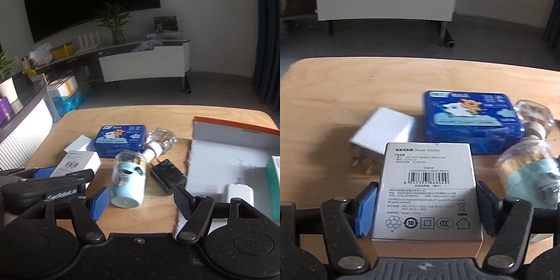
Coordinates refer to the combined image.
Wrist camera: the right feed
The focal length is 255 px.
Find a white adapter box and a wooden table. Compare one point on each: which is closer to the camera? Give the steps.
White adapter box: at (427, 190), depth ~ 14.1 cm
Wooden table: at (320, 108), depth ~ 26.5 cm
Compare the depths: 14.1 < 26.5
Closer: white adapter box
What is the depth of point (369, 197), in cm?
12.3
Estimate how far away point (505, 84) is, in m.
0.335
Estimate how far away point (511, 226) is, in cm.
7.9
